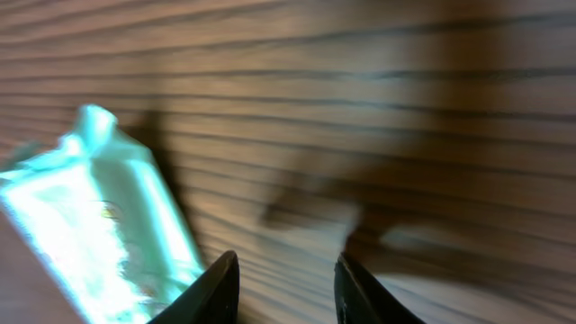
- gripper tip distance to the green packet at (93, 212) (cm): 7.4
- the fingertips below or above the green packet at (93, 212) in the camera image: below
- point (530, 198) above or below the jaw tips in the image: above
